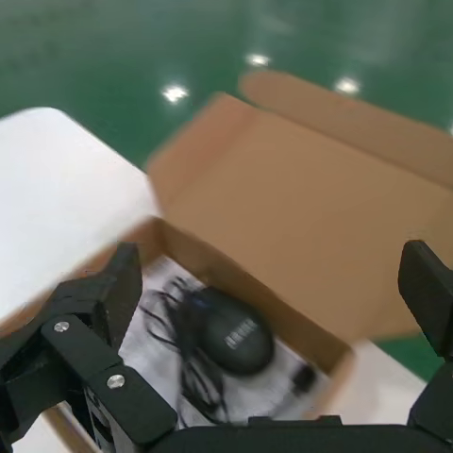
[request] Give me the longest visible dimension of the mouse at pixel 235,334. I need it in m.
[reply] I'd guess 0.085 m.
